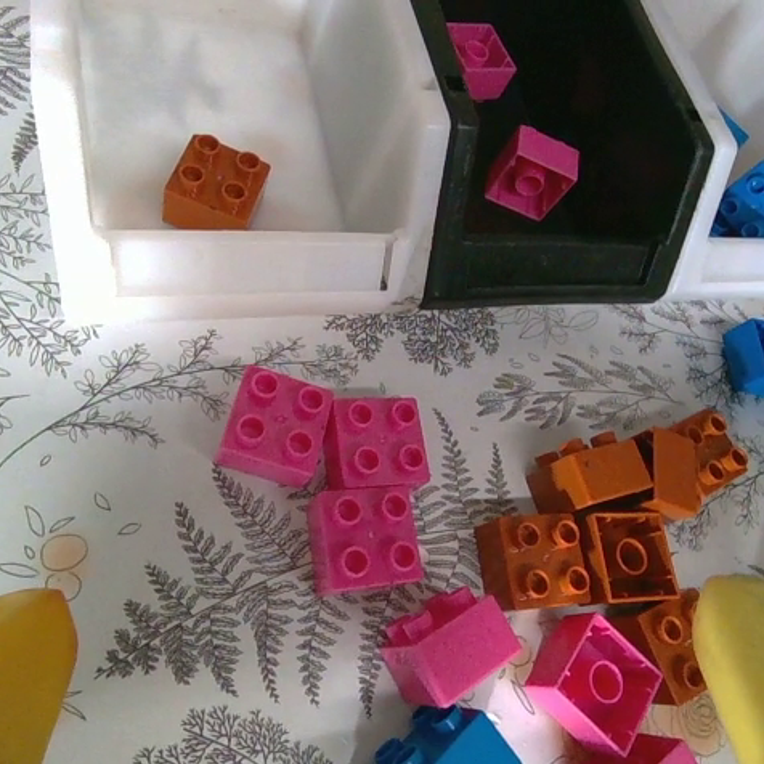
Without touching the camera, which way should the orange brick at [217, 180] be moved sideways so that it's centred horizontally in the frame?
right
Relative to the orange brick at [217, 180], is the pink brick at [442, 650] on the left or the right in the image?
right
Image question: is the pink brick at [442, 650] up or down from the orange brick at [217, 180]?
down
